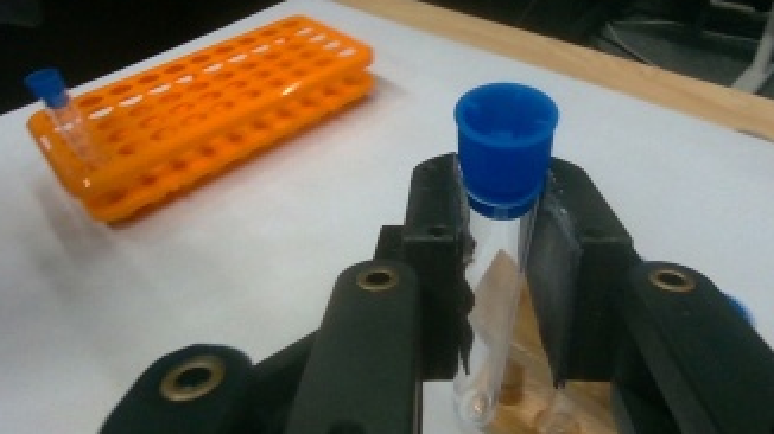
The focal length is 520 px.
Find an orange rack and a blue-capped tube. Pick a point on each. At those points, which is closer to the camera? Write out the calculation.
Orange rack: pixel (186, 117), depth ≈ 37.1 cm
Blue-capped tube: pixel (504, 112), depth ≈ 7.4 cm
Depths: 7.4 < 37.1
Answer: blue-capped tube
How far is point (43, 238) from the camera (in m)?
0.35
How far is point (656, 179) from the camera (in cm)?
36.0
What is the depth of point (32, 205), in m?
0.38
